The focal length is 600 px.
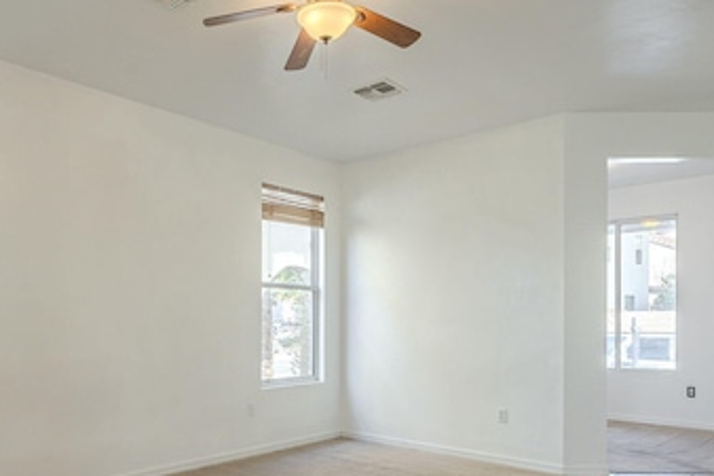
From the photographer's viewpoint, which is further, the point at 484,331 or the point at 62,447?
the point at 484,331

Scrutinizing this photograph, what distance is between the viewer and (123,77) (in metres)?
4.14

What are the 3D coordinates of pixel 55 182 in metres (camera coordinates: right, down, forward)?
(-2.10, -0.39, 3.97)

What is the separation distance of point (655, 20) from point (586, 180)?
5.65 ft

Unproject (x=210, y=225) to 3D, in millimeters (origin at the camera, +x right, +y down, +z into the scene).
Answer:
(-1299, -107, 5182)

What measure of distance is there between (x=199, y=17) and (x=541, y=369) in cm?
389

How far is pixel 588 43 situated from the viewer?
4.18 metres

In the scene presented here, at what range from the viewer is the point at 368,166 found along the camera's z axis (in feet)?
21.8

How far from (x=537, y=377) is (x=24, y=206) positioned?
430 centimetres

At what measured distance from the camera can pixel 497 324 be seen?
224 inches

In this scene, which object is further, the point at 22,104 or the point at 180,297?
the point at 180,297

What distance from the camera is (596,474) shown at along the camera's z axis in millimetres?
5189

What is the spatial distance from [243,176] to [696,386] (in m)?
5.94

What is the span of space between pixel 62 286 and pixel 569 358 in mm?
4056

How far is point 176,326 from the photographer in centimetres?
475

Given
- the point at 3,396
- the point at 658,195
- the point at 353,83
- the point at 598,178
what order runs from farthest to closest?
1. the point at 658,195
2. the point at 598,178
3. the point at 353,83
4. the point at 3,396

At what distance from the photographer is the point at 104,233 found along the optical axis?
426 centimetres

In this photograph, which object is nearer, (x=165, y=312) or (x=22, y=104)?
(x=22, y=104)

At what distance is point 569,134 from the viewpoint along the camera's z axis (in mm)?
5519

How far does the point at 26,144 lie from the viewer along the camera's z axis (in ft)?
12.5

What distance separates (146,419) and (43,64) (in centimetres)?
267

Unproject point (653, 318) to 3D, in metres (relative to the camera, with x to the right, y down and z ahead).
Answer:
(3.59, 1.07, 8.34)

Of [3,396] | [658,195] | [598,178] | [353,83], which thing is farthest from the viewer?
[658,195]
